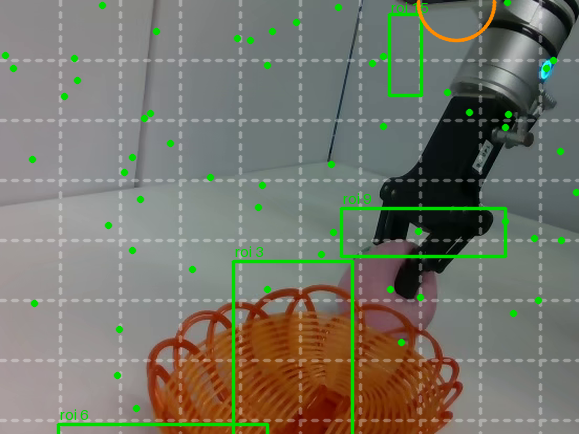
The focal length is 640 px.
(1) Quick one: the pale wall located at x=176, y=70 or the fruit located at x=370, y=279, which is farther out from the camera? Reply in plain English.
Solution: The more distant is the pale wall.
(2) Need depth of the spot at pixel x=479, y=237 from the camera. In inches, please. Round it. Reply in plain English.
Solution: 26 inches or so.
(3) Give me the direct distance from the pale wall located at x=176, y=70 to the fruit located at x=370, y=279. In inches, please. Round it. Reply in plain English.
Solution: roughly 13 inches
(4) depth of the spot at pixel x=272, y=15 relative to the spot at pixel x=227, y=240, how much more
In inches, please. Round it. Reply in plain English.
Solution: 7 inches behind.
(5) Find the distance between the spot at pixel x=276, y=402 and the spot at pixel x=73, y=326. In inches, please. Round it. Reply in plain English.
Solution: My estimate is 5 inches.
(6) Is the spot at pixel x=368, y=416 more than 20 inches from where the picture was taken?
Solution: no
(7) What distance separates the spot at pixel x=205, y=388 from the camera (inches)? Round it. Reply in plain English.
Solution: 11 inches.
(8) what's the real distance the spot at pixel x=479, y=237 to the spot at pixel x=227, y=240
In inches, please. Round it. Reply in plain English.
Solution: 11 inches or so.
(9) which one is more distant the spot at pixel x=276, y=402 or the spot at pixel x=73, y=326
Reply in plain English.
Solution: The more distant is the spot at pixel x=73, y=326.
